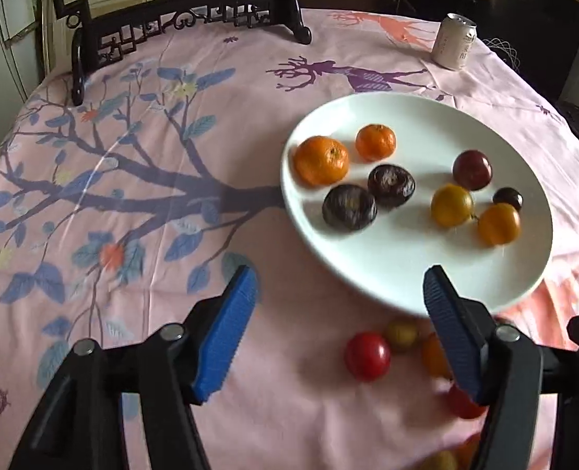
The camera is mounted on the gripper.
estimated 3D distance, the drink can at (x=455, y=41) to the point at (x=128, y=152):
50 cm
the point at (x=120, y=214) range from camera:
26 cm
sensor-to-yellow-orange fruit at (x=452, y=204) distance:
23 cm
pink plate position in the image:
not in the image
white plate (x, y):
(x=406, y=274)
